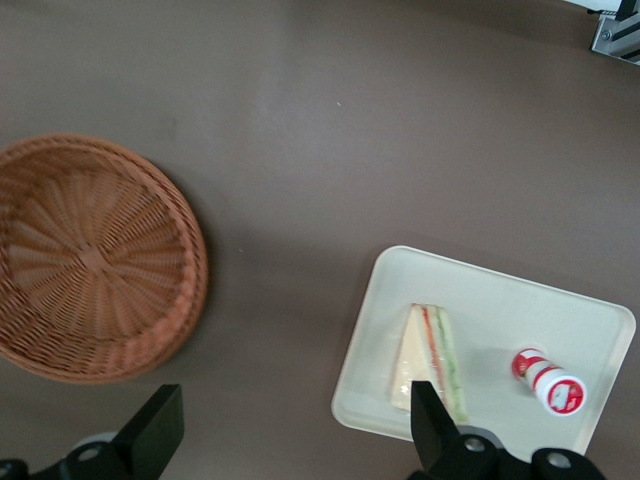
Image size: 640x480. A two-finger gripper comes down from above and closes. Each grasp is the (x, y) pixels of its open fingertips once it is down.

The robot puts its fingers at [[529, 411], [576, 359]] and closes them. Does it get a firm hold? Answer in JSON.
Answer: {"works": true}

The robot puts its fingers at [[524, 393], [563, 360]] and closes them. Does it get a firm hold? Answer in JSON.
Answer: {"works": true}

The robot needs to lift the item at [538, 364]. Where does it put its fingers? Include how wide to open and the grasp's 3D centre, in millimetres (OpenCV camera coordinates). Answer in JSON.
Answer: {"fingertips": [[530, 404], [570, 362]], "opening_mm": 71, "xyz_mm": [277, 169, 470]}

